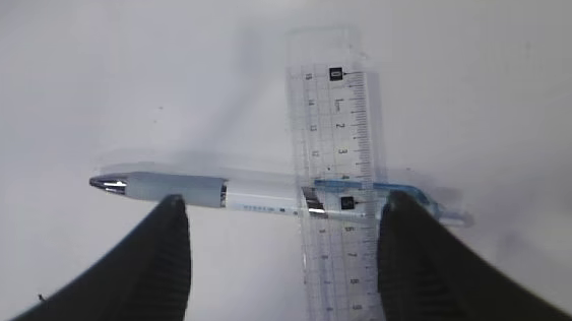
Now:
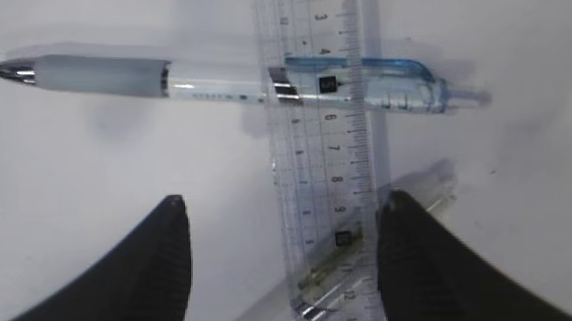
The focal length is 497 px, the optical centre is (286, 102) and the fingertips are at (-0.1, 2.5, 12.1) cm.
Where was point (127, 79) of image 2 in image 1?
[194, 193]
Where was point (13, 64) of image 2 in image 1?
[108, 178]
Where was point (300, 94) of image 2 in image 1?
[326, 210]
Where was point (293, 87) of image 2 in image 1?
[320, 204]
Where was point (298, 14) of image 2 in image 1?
[325, 149]
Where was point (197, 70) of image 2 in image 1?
[247, 187]
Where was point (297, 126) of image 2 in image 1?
[323, 235]
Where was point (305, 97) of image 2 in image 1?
[329, 211]
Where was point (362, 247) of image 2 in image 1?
out of view
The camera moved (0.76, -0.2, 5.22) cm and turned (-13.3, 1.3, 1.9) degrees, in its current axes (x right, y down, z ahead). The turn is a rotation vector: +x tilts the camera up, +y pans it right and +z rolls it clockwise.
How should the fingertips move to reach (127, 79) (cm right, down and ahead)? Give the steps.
Match in image 1: (194, 193)
Lens distortion: small
Without the rotation = (194, 193) rotated by (13.3, -1.3, -1.9) degrees = (185, 80)
Shift in x = 185 - 127 = 58 px
Pixels from centre = 185 - 286 = -101 px
Depth = (focal length · move right - pixels from centre · move ahead) / shift = (497 · 0.76 - (-101) · 5.22) / 58 = (377.72 - (-527.22)) / 58 = 904.94 / 58 = 15.6 cm
Right of the camera = (x - centre x) · depth / focal length = (127 - 286) · 15.6 / 497 = -5.0 cm
Down from the camera = (y - centre y) · depth / focal length = (79 - 102) · 15.6 / 497 = -0.7 cm
From the fingertips = (right, down, depth) - fingertips = (-5.0, -0.7, 15.6) - (-0.1, 2.5, 12.1) = (-4.9, -3.2, 3.5) cm
Between the fingers? no
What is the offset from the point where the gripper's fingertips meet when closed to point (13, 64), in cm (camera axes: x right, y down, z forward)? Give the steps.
Match in image 1: (108, 178)
Lens distortion: small
Without the rotation = (108, 178) rotated by (13.3, -1.3, -1.9) degrees = (98, 68)
Shift in x = 98 - 13 = 85 px
Pixels from centre = 98 - 286 = -188 px
Depth = (focal length · move right - pixels from centre · move ahead) / shift = (497 · 0.76 - (-188) · 5.22) / 85 = (377.72 - (-981.36)) / 85 = 1359.08 / 85 = 16.0 cm
Right of the camera = (x - centre x) · depth / focal length = (13 - 286) · 16.0 / 497 = -8.8 cm
Down from the camera = (y - centre y) · depth / focal length = (64 - 102) · 16.0 / 497 = -1.2 cm
From the fingertips = (right, down, depth) - fingertips = (-8.8, -1.2, 16.0) - (-0.1, 2.5, 12.1) = (-8.7, -3.7, 3.9) cm
Between the fingers? no
